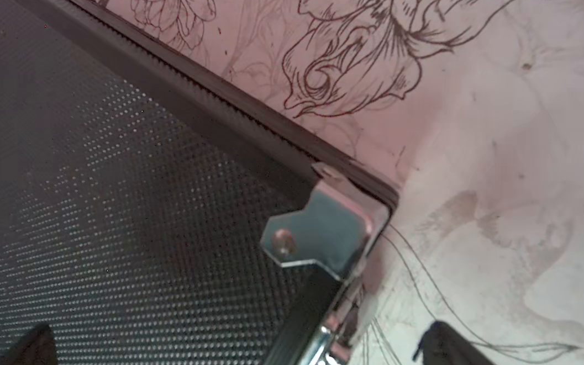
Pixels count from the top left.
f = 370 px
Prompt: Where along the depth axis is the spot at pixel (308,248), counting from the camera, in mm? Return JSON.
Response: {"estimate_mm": 92}

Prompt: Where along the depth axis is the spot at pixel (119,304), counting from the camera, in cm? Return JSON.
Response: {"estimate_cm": 11.8}

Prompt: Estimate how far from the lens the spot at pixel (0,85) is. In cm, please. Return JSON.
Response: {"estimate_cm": 13.4}

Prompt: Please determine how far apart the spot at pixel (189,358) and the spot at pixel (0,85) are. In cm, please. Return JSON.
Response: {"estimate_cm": 12.5}

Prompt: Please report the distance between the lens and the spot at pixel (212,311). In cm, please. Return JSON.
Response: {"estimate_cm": 10.5}

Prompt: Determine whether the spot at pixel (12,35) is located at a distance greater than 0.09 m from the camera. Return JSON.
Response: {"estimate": true}

